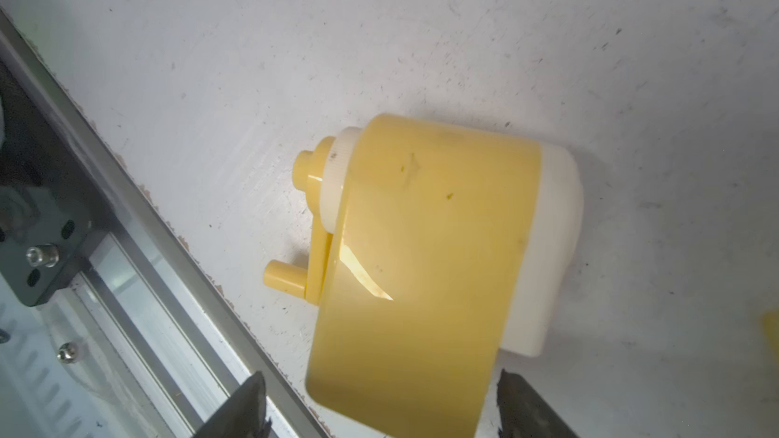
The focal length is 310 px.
The gripper should point straight at the aluminium rail. How far must it move in each in-plane direction, in m? No need to be exact. Positive means right and up.
Answer:
-0.11, 0.00
What is the distance that the fingertips are from the yellow pencil sharpener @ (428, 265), in m? No need to be exact.
Answer:
0.04
Would the aluminium rail remain out ahead of the end effector after it moves 0.13 metres forward? Answer yes or no.
Answer:
No
